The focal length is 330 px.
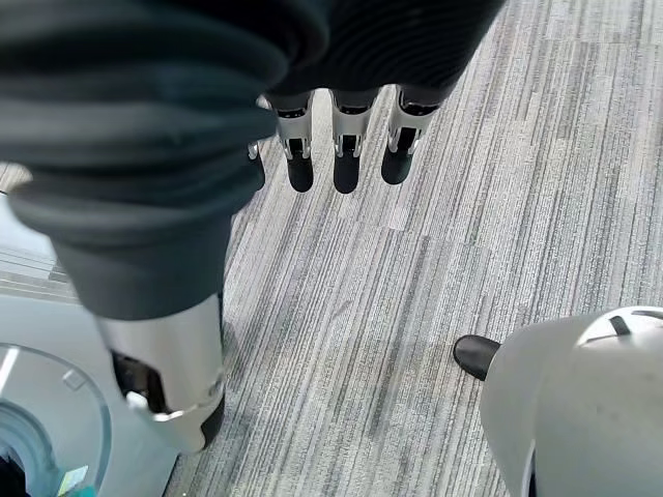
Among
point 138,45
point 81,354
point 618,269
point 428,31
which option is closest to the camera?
point 138,45

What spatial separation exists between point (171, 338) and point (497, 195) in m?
0.63

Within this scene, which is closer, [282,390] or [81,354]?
[81,354]

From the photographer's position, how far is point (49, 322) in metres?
0.38

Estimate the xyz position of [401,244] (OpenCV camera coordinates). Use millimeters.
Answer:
(158, -33, 610)

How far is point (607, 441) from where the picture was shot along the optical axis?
0.12m

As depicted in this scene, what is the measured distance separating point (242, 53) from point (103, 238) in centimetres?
4.2

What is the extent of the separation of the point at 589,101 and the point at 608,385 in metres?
0.67

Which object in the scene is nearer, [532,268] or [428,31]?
[428,31]

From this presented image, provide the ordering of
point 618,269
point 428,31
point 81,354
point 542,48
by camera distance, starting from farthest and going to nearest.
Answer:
point 542,48 → point 618,269 → point 81,354 → point 428,31

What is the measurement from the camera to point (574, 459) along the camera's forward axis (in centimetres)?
12.4

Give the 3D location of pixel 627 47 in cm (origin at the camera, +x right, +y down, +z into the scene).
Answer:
(55.3, -38.3, 57.5)

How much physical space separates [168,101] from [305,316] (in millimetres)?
589

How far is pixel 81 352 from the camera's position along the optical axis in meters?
0.41

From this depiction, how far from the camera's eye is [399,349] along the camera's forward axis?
56.6cm

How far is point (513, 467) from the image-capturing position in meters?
0.16

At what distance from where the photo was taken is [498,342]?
529mm

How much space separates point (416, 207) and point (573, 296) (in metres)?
0.28

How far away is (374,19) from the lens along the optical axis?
7.2 centimetres

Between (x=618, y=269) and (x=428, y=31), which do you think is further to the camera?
(x=618, y=269)

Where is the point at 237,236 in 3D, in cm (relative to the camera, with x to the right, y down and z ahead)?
(-17.1, -5.7, 71.8)

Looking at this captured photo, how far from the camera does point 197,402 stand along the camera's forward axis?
8.7 centimetres

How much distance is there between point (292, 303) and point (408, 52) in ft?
1.91
